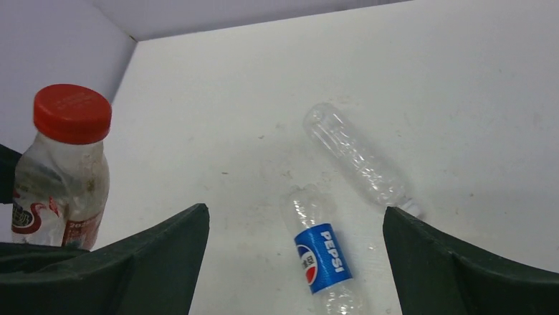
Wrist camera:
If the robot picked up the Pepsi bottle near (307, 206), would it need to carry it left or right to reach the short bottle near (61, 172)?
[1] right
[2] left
2
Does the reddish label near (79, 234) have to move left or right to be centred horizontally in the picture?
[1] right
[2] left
1
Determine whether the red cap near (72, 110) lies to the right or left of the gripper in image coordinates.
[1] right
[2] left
2
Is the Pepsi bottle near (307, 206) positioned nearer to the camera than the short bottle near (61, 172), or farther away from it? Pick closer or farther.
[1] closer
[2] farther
2
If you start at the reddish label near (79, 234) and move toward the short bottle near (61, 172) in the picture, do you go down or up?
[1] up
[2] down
1
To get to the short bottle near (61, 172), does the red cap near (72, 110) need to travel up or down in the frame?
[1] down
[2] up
1
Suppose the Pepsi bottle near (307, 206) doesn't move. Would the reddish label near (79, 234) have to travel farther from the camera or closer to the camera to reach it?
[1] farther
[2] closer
1
